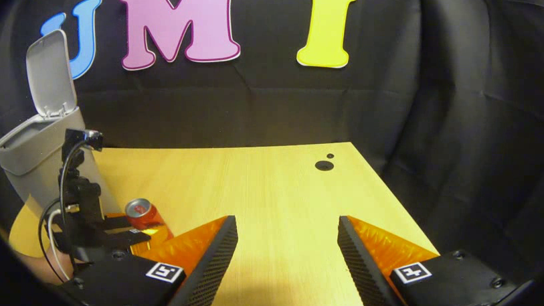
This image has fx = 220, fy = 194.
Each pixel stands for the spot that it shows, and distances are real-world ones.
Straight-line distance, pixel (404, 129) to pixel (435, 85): 0.249 metres.
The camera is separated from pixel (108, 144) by 0.650 metres.
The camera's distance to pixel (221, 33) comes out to 0.460 metres.
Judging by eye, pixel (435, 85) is 0.542 metres from the camera.
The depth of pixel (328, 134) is 0.725 metres.
